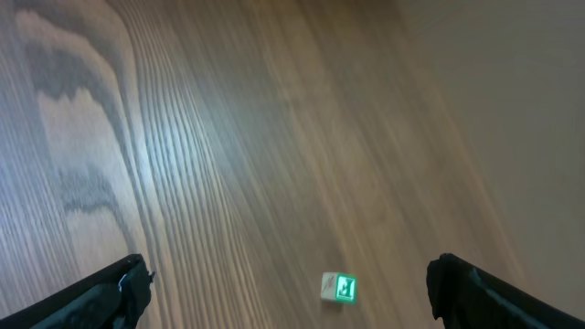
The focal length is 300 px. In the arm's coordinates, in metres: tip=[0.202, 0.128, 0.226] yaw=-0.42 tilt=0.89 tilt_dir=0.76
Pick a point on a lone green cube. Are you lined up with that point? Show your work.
Lone green cube: pixel (340, 288)
Going straight down, the gripper lands at: (186, 270)
Offset right in the image ≈ 0.166 m
Offset up in the image ≈ -0.017 m
Image right, in the arm's axes = (cos(yaw), sin(yaw)) = (cos(-0.42), sin(-0.42)) = (0.913, -0.408)
Image up, in the arm's axes = (-sin(yaw), cos(yaw)) = (0.408, 0.913)
Move = offset right × image right + offset up × image up = 0.166 × (0.913, -0.408) + (-0.017) × (0.408, 0.913) = (0.145, -0.083) m
Goal = tip + move = (0.202, 0.128) + (0.145, -0.083) = (0.347, 0.045) m
Distance to move = √(0.145² + (-0.083)²) = 0.167 m
Lined up (within 0.02 m)? 0.167 ≥ 0.02, so no
